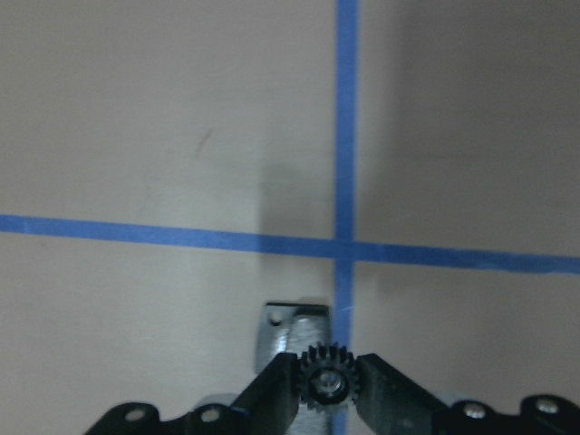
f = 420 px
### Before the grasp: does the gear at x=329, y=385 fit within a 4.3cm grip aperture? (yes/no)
Yes.

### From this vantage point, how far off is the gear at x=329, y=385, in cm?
About 13.7cm.

